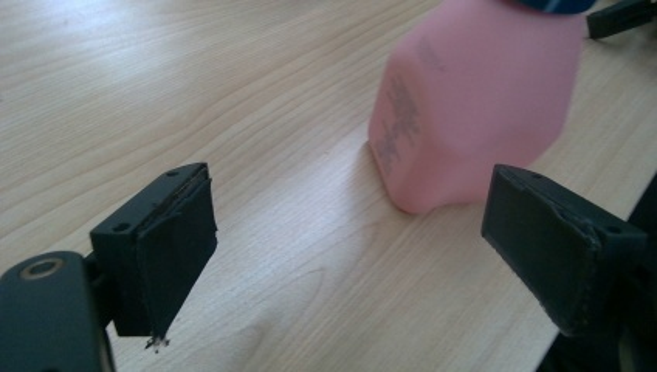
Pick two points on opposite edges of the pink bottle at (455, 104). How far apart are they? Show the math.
True span ≈ 8.0 cm
Edges: (381, 90), (561, 126)
Span in pixels = √((561 - 381)² + (126 - 90)²) = 184 px
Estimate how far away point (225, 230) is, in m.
0.175
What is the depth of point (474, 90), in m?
0.122
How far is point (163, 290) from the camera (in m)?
0.071
